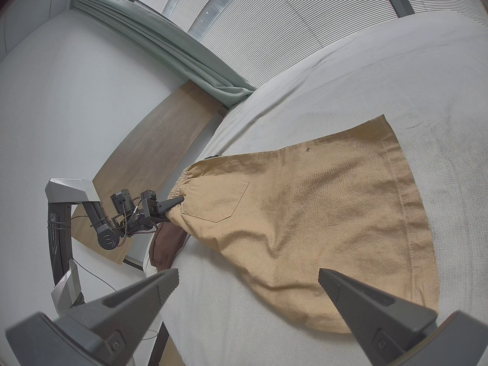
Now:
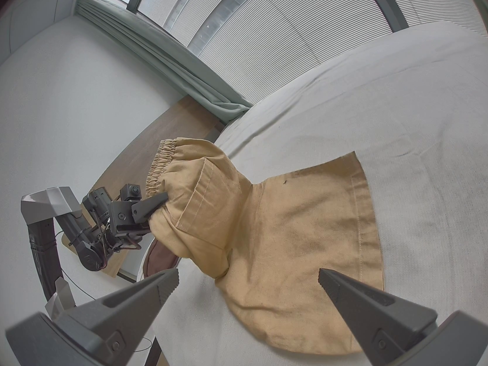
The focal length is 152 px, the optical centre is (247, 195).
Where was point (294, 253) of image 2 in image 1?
[328, 222]
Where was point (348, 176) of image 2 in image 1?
[378, 140]
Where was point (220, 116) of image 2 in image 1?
[223, 100]
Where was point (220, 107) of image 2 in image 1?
[223, 91]
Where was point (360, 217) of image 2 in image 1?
[399, 179]
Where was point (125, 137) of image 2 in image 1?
[126, 125]
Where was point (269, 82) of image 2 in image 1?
[273, 64]
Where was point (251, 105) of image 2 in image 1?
[254, 88]
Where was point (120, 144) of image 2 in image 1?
[121, 132]
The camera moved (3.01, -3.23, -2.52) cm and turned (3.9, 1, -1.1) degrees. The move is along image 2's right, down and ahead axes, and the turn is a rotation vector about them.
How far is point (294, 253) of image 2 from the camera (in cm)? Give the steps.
In image 1: (328, 222)
Lens distortion: too large to triangulate
Estimated depth ~ 18.9 cm
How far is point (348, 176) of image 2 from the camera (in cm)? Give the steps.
In image 1: (378, 140)
Lens distortion: too large to triangulate
Estimated depth ~ 18.7 cm
